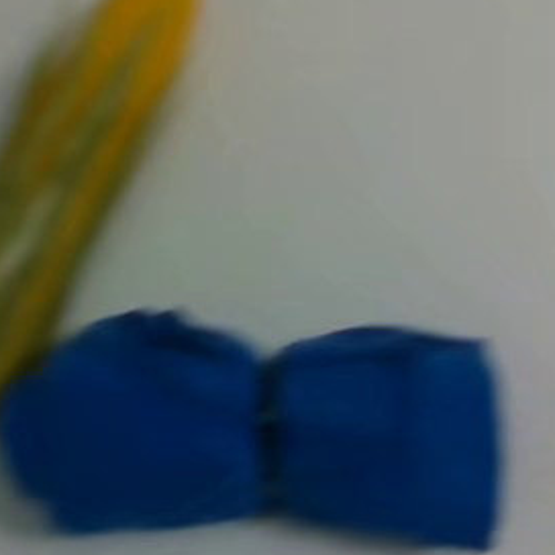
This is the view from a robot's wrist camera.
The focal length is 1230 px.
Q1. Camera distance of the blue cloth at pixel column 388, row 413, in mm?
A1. 384

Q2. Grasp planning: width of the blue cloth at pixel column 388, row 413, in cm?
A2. 6.9

